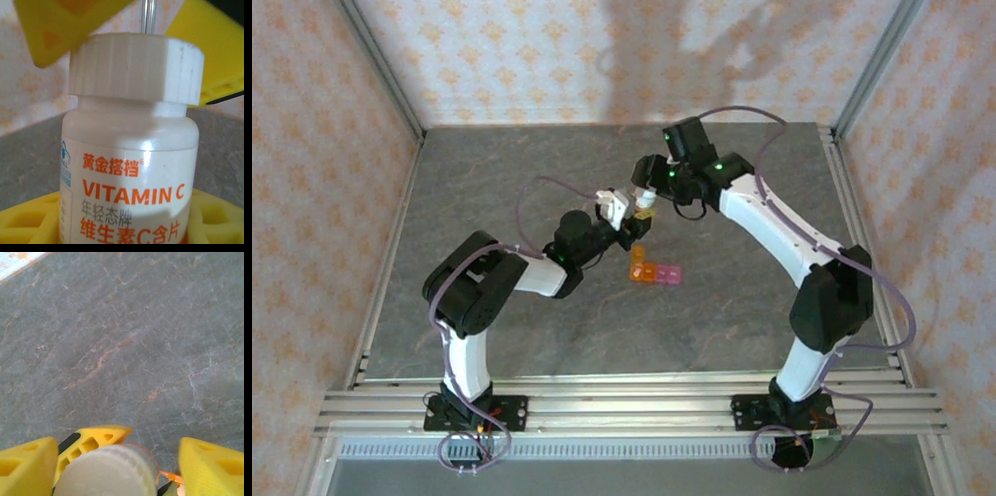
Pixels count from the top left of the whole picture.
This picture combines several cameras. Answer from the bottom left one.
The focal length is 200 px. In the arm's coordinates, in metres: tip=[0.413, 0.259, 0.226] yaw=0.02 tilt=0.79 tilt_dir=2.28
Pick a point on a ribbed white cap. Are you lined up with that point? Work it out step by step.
Ribbed white cap: pixel (105, 476)
Going straight down, the gripper lands at: (118, 446)
Offset right in the image ≈ 0.002 m
Offset up in the image ≈ -0.008 m
Image right, in the arm's axes = (cos(yaw), sin(yaw)) = (cos(0.02), sin(0.02)) = (1.000, 0.020)
Image up, in the arm's axes = (-sin(yaw), cos(yaw)) = (-0.020, 1.000)
Move = offset right × image right + offset up × image up = 0.002 × (1.000, 0.020) + (-0.008) × (-0.020, 1.000) = (0.002, -0.008) m
Target = tip + move = (0.413, 0.259) + (0.002, -0.008) = (0.415, 0.251) m
Length of the move = √(0.002² + (-0.008)²) = 0.008 m
Lined up (within 0.02 m)? 0.008 < 0.02, so yes
